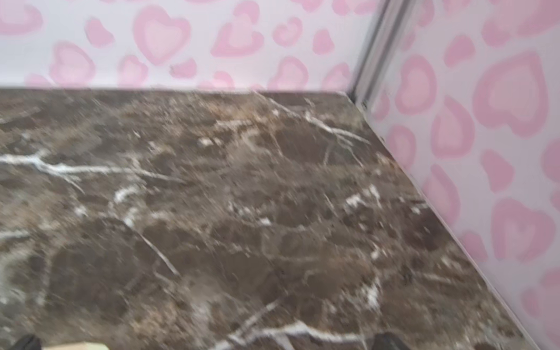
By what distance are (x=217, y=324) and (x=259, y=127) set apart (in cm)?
22.1

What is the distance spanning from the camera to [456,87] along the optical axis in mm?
426

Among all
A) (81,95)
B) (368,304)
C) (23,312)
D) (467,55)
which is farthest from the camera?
(467,55)

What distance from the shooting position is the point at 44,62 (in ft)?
1.273

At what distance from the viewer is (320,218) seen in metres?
0.340

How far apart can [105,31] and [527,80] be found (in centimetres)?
43.9

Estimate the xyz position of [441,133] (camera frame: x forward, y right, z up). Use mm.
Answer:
(449, 178, 48)

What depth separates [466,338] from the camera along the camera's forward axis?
29.7 centimetres

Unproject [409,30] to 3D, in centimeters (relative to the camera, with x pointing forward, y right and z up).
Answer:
(47.8, 16.0, 17.5)

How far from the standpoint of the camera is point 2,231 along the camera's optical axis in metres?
0.246

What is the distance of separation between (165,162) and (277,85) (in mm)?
233

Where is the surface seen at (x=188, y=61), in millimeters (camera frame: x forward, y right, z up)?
(449, -123, 143)

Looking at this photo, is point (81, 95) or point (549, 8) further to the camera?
point (81, 95)

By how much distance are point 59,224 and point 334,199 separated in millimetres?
248

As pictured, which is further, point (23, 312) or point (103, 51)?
point (103, 51)

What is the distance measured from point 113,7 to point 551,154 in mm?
451

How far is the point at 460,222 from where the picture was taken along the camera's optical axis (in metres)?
0.438

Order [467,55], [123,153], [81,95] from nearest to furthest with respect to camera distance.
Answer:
[123,153] < [81,95] < [467,55]

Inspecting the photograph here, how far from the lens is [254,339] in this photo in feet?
0.825

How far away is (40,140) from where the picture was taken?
317mm

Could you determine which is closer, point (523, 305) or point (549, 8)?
point (549, 8)

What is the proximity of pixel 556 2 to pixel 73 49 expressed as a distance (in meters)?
0.486

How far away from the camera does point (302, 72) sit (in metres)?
0.514
